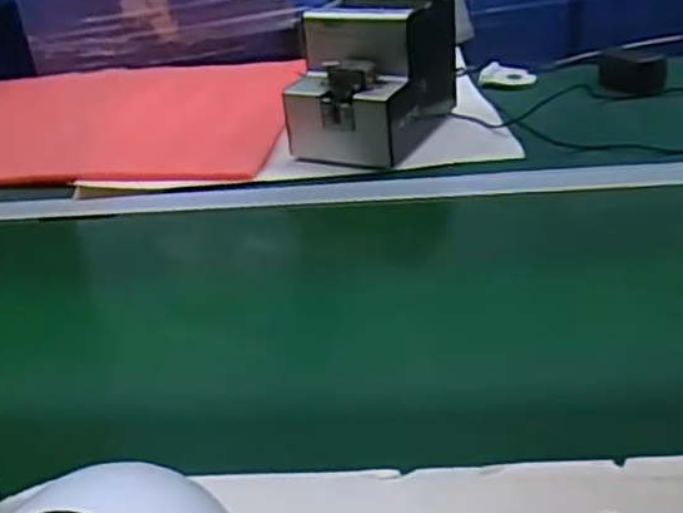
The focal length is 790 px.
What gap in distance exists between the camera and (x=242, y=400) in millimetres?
1333

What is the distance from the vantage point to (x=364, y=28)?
2.712 ft

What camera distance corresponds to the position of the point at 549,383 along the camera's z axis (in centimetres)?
121.4

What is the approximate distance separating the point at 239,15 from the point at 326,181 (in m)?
0.45

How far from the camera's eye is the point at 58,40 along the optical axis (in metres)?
1.19

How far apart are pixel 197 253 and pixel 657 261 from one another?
2.323 feet

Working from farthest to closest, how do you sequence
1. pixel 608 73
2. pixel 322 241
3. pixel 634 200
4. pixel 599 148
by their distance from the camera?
pixel 322 241, pixel 634 200, pixel 608 73, pixel 599 148

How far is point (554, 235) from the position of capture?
1.20 meters

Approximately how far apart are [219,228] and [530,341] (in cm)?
52.9

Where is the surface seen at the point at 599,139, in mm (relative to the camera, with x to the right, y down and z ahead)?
(275, -124, 861)

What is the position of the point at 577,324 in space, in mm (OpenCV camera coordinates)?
(351, 102, 1191)

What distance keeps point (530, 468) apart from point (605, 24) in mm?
912

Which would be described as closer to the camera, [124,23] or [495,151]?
[495,151]

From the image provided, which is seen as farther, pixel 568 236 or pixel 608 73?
pixel 568 236

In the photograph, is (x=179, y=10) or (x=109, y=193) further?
(x=179, y=10)

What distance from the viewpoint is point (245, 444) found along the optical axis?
1.34 meters

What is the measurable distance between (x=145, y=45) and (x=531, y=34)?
22.71 inches

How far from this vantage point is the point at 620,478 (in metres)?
0.44

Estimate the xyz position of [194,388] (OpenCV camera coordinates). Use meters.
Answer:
(-0.250, 0.225, 1.330)

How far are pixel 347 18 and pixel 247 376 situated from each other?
69.9 cm

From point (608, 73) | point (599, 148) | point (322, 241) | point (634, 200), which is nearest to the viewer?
point (599, 148)

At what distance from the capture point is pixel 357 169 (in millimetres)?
846

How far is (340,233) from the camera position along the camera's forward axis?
4.145 ft
